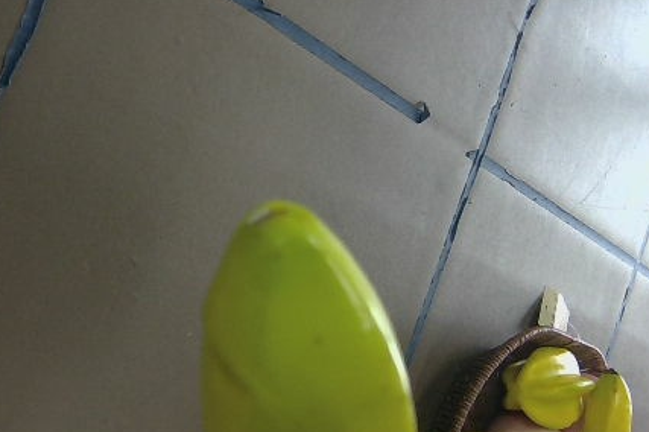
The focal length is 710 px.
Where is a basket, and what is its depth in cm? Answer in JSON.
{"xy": [471, 403], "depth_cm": 58.2}
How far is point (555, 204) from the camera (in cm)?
70.0
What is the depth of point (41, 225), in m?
0.356
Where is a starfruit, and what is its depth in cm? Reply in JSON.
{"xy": [546, 385], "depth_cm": 62.6}
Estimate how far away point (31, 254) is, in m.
0.355
